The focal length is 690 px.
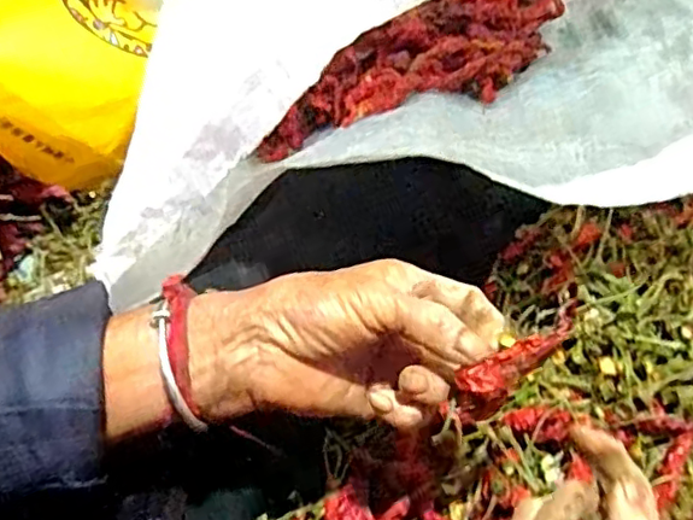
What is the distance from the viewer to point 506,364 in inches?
11.32

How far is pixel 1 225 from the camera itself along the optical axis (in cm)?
56.4

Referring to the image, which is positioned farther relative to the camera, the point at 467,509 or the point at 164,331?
the point at 467,509

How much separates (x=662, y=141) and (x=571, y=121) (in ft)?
0.213

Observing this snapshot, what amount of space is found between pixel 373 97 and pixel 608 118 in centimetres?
16.6

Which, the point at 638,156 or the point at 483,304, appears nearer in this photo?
the point at 483,304

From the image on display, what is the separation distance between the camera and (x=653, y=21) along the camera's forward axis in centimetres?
55.9

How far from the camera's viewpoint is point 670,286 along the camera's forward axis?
414 millimetres

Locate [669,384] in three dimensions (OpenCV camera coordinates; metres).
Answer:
(0.183, 0.070, 0.381)

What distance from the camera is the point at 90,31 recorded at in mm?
520

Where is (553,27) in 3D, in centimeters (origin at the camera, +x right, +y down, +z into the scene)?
(19.3, -21.7, 63.1)

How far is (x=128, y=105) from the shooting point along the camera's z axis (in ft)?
1.754

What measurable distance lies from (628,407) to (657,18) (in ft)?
1.151

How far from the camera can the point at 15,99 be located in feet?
1.588

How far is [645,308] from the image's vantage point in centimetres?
41.2

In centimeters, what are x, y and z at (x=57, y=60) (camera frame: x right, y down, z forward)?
(-20.5, -14.1, 50.0)

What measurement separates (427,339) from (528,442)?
0.464ft

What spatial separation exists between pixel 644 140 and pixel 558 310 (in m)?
0.119

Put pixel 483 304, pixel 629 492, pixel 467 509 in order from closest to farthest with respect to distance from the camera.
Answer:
pixel 629 492
pixel 483 304
pixel 467 509

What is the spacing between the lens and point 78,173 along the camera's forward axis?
554 millimetres

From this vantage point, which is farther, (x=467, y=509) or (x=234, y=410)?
(x=467, y=509)

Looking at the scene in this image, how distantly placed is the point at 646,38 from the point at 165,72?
385mm

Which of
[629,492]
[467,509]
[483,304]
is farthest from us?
[467,509]
